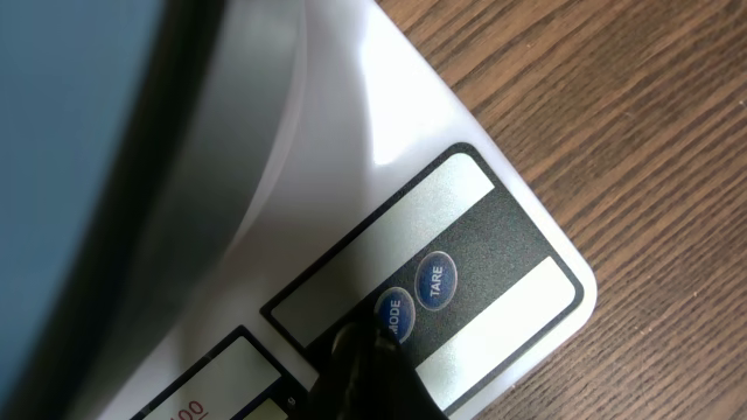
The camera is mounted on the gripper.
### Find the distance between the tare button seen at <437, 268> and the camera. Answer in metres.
About 0.098 metres.

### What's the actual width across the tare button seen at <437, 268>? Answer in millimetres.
About 11 millimetres.

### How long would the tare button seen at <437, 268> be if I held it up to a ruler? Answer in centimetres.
About 1.5 centimetres.

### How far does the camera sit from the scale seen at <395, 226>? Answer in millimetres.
About 97 millimetres.

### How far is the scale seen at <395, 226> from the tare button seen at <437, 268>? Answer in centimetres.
About 1.6 centimetres.

